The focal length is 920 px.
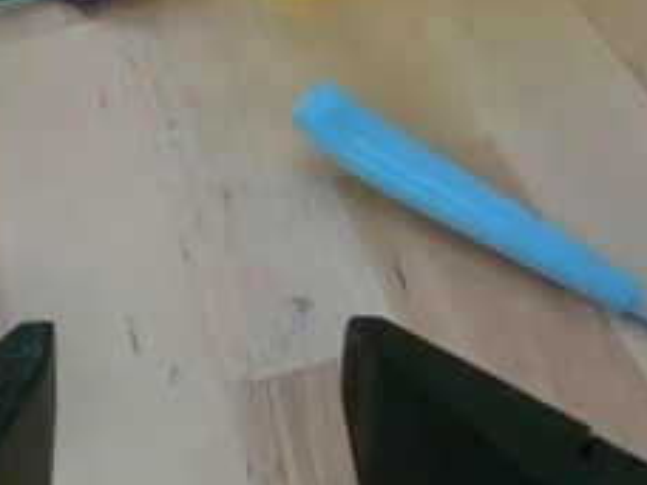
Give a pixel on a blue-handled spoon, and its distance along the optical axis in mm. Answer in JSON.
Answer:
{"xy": [608, 287], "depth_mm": 221}

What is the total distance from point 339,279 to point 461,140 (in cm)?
5.5

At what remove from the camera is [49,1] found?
10.88 inches

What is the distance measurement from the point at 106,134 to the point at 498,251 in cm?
10.5

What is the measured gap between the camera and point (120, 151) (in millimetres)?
243

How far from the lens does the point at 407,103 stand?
258mm

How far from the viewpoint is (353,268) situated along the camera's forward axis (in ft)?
0.744

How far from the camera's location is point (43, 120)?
0.248 meters

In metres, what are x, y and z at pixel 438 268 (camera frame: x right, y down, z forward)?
(0.026, 0.006, 0.228)

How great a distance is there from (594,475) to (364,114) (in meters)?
0.168

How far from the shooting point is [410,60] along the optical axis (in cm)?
26.7

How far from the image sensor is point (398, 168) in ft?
0.755

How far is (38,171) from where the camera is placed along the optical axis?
23.8 cm

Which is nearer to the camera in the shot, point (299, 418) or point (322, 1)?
point (299, 418)

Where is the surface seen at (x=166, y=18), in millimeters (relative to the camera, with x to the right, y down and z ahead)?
(-47, -68, 273)

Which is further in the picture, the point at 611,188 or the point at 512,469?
the point at 611,188

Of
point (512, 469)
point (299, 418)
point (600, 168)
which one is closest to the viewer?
point (512, 469)

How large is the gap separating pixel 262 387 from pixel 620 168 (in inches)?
4.23
